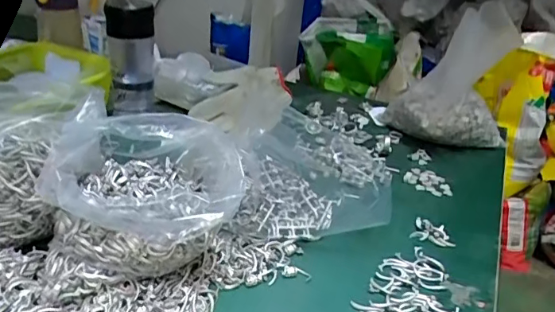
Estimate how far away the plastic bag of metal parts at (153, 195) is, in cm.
45.1
